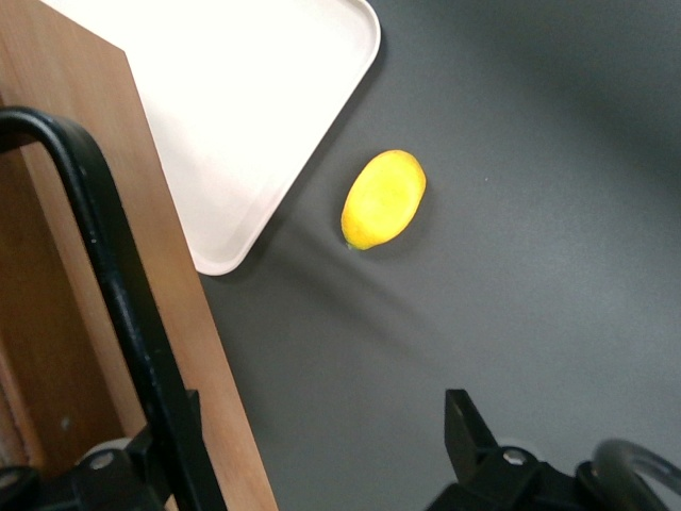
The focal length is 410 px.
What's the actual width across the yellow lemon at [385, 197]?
54 mm.

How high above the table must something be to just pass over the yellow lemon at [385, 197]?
39 mm.

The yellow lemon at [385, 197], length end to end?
85 mm.

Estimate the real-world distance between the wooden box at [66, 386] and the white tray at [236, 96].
292 mm.

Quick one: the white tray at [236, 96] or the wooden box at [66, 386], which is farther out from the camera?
The white tray.

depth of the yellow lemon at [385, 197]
319 mm.

